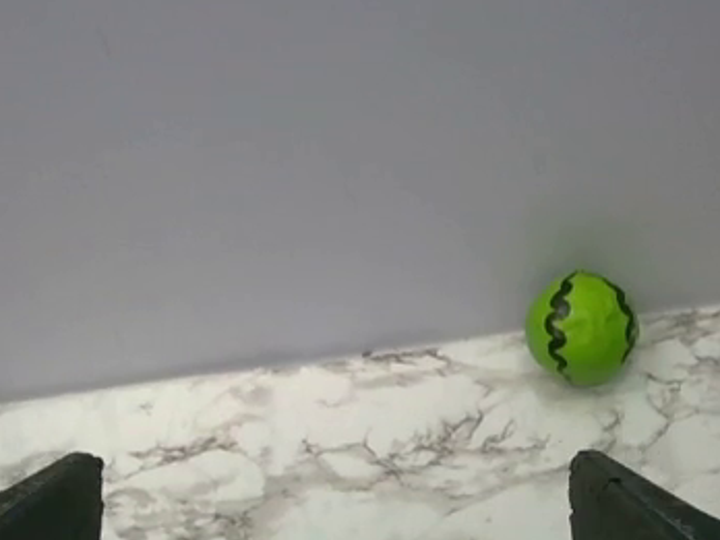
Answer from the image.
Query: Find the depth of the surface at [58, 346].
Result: 73.3 cm
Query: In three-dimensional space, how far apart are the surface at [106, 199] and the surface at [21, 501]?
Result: 51.4 cm
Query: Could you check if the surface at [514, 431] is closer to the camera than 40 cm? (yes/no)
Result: no
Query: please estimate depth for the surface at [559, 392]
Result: 62.6 cm
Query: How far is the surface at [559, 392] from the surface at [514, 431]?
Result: 4.9 cm
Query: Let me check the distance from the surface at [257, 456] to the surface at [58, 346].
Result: 21.6 cm
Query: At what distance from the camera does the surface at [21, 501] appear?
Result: 11.3 cm
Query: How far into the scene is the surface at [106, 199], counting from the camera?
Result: 60.2 cm
